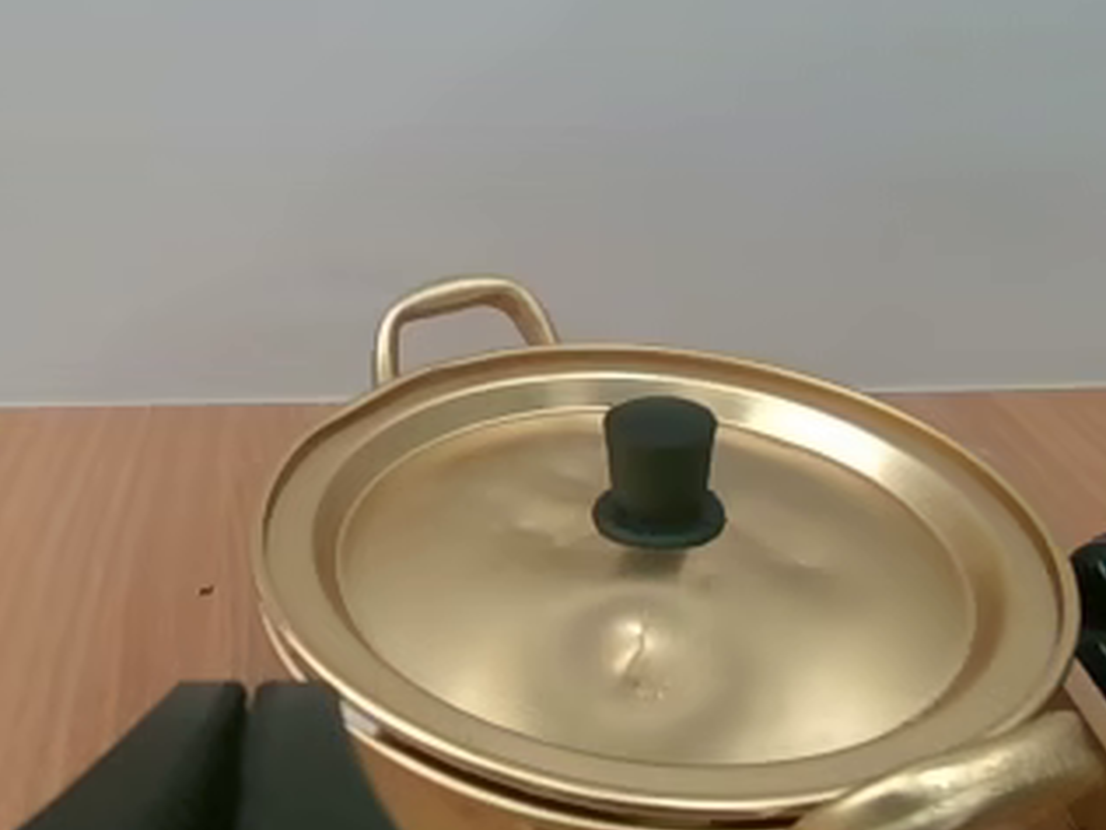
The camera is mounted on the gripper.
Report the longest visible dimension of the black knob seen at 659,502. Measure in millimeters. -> 31 millimeters
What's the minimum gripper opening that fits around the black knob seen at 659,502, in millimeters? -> 20 millimeters
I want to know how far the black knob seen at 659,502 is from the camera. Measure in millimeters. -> 283 millimeters
